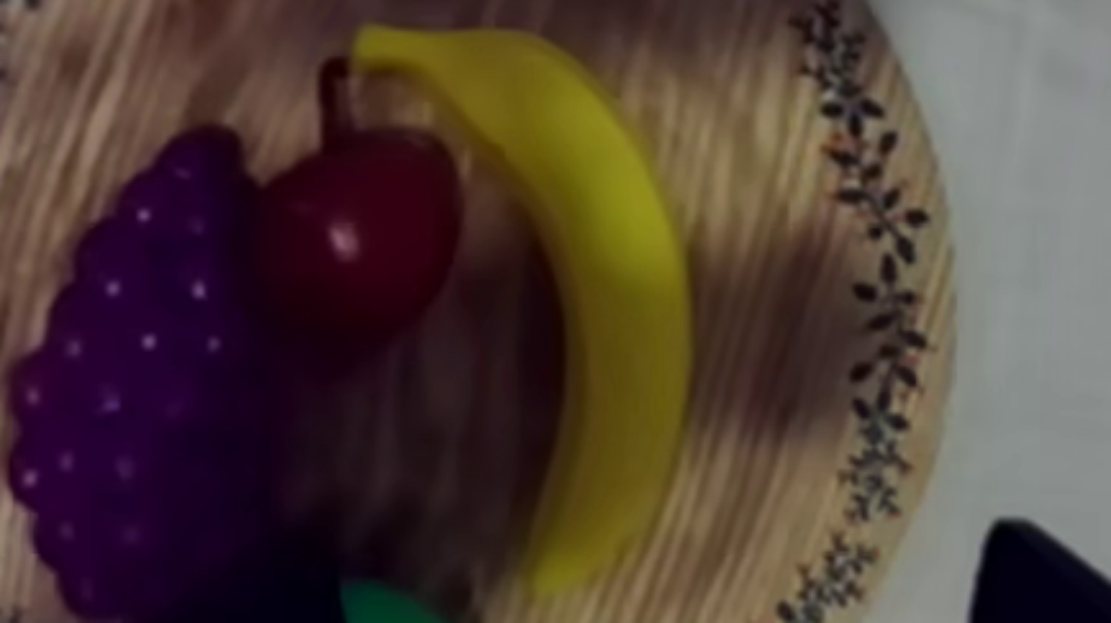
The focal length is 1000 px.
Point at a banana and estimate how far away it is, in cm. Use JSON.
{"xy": [529, 103], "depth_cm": 21.7}
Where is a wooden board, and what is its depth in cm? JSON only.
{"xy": [139, 19], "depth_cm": 20.4}
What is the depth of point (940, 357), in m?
0.276
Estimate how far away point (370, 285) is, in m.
0.202
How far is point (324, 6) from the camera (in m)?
0.220
